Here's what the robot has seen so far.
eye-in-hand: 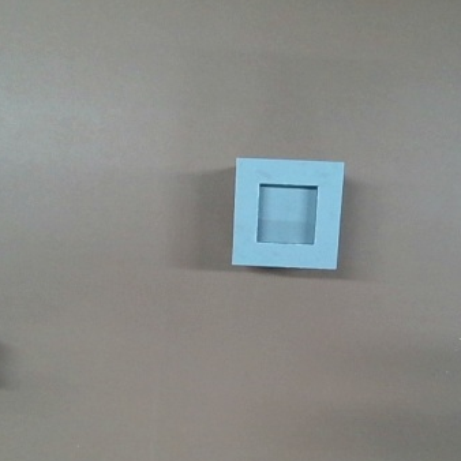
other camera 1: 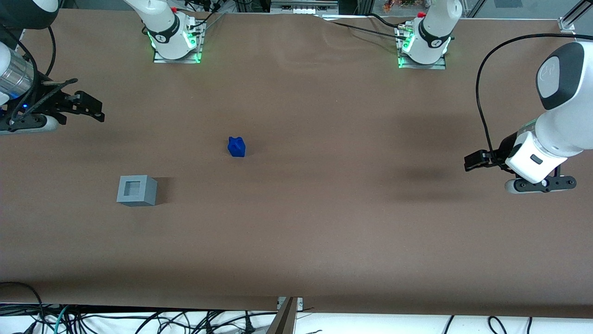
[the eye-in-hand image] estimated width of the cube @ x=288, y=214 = 8.9 cm.
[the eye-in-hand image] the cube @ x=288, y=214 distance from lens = 45.9 cm.
